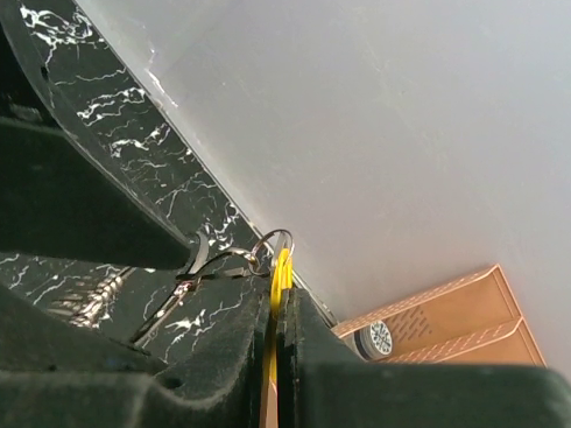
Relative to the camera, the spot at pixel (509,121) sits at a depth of 555 mm.
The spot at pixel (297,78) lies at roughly 623 mm from the camera.
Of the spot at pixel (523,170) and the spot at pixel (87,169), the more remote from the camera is the spot at pixel (523,170).
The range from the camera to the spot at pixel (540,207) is 583 mm.
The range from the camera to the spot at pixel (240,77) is 649 mm.
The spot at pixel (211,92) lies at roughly 673 mm from the camera.
